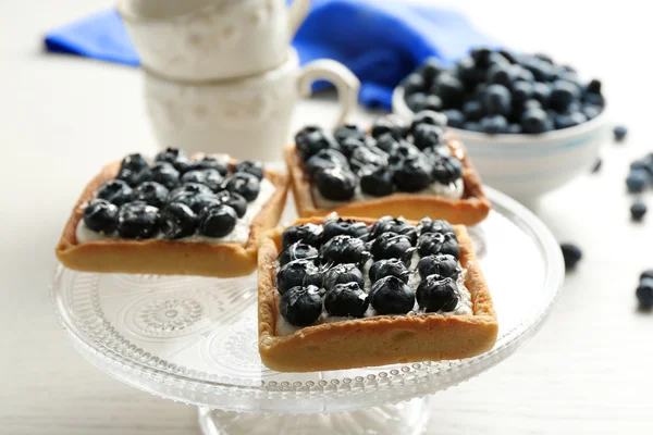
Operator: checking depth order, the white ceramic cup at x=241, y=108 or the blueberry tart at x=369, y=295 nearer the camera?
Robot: the blueberry tart
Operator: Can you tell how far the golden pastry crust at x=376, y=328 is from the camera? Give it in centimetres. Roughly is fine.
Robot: ~44 cm
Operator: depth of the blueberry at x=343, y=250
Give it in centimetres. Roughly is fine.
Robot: ~46 cm
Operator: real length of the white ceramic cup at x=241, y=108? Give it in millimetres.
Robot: ~109 mm
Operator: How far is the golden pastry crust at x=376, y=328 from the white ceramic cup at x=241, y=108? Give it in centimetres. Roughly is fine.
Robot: ~24 cm
